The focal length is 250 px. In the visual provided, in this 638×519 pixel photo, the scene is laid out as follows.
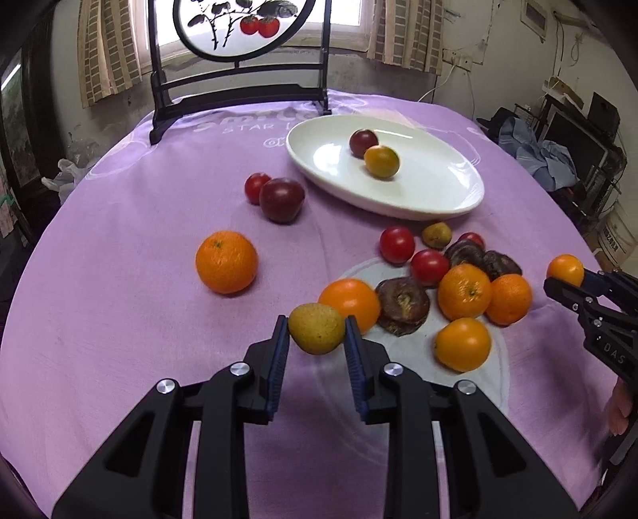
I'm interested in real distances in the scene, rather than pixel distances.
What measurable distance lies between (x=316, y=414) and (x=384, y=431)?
0.04 metres

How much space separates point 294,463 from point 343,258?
0.15 meters

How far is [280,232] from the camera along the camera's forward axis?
0.21 meters

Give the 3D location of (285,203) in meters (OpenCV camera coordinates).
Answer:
(-0.026, -0.051, 0.206)

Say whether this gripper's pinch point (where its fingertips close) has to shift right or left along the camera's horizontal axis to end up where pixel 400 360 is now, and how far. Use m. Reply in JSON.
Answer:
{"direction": "right", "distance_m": 0.057}

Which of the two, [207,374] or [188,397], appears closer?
[188,397]

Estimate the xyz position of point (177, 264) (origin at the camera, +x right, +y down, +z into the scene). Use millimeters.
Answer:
(-118, 1, 186)

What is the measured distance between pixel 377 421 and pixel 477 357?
0.10 metres

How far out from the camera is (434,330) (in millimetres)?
162

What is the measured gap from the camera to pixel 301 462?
10.5 cm

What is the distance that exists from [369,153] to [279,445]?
280mm

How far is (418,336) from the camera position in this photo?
0.521 feet

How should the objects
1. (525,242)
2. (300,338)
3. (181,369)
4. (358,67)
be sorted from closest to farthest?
(300,338) → (181,369) → (525,242) → (358,67)

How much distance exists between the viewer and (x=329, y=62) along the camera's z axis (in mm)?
810

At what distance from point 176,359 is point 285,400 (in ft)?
0.26

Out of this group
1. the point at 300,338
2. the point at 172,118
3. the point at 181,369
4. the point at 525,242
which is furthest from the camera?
the point at 172,118

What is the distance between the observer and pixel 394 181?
0.27 metres

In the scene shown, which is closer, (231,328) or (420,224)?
(231,328)

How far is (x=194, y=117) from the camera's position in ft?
1.39

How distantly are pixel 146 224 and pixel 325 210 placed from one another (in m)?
0.19

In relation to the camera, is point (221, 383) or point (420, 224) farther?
point (420, 224)

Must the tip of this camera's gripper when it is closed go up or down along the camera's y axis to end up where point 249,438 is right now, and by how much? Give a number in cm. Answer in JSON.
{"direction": "down", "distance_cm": 6.7}

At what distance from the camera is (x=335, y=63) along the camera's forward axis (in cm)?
81.4

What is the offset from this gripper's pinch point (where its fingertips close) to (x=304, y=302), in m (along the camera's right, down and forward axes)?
(-0.007, -0.007, 0.044)

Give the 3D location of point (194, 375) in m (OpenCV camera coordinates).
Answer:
(-0.079, 0.073, 0.134)

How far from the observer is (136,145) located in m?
0.34

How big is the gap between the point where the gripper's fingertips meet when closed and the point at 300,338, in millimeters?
21
